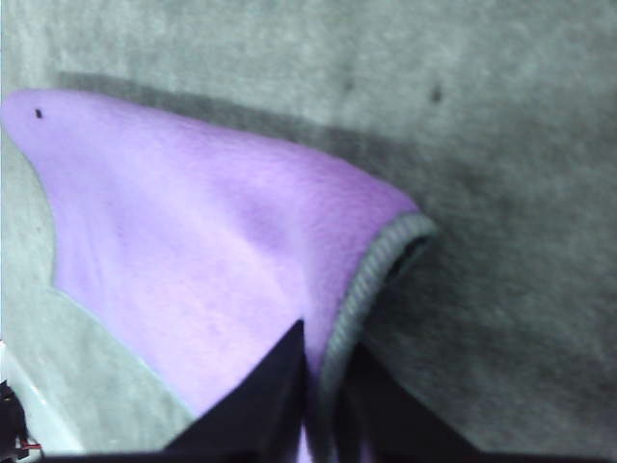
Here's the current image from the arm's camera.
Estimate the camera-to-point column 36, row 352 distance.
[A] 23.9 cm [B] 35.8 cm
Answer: B
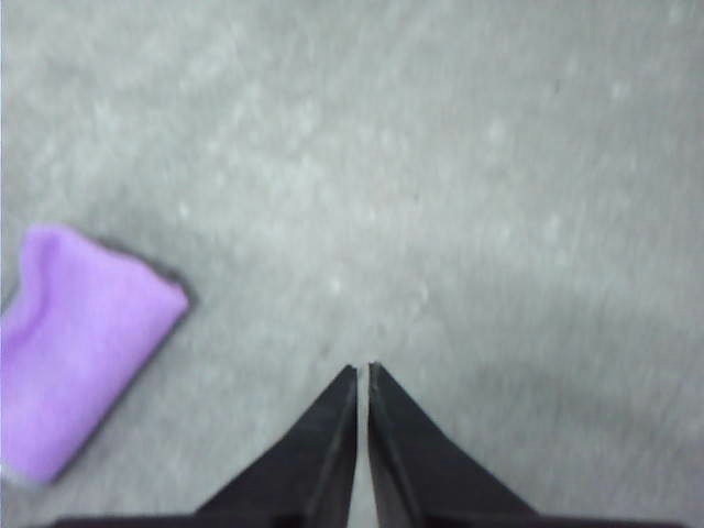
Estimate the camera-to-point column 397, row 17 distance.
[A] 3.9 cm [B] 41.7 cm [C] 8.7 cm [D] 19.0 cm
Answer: B
